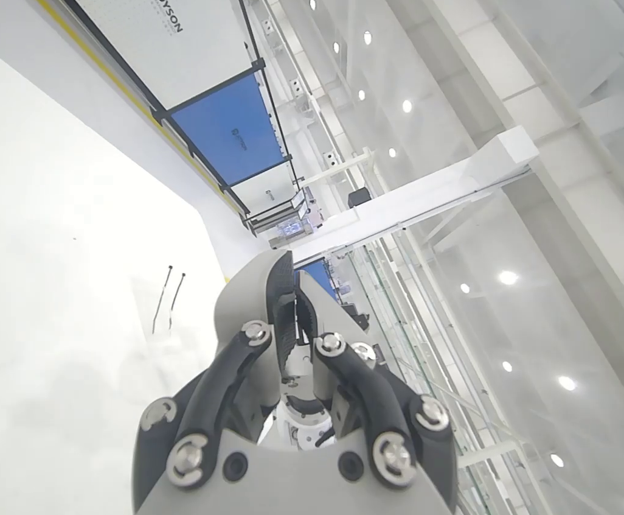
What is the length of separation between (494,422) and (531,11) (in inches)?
198.76

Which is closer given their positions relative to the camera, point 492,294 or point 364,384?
point 364,384

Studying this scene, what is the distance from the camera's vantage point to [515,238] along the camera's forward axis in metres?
3.213

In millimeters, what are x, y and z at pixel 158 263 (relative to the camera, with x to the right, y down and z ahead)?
(-258, 11, 443)

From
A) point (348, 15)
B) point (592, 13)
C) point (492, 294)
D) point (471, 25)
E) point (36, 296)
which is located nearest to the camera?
point (36, 296)

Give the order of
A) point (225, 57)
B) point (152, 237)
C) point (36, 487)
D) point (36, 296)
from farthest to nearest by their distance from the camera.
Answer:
point (225, 57)
point (152, 237)
point (36, 296)
point (36, 487)

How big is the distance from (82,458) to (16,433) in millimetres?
60

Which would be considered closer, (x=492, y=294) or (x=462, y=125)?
(x=462, y=125)

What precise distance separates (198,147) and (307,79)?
384.7 centimetres

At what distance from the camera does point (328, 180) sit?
5335 millimetres

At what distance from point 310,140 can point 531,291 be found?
4.097 m

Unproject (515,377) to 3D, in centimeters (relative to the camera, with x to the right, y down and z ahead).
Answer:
(273.0, 161.6, 377.2)

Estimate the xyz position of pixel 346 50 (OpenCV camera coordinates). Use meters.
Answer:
(0.593, -3.640, 5.067)

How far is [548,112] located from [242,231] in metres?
3.318

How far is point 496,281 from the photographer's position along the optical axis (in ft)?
11.971

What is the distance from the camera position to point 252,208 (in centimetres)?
391.2

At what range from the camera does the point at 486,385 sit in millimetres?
4346

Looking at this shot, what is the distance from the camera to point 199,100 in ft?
6.726

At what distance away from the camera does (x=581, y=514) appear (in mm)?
3130

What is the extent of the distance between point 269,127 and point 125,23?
1.291m

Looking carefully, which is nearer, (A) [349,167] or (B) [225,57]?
(B) [225,57]

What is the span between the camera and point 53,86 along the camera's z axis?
42.13 inches

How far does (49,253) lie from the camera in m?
0.255
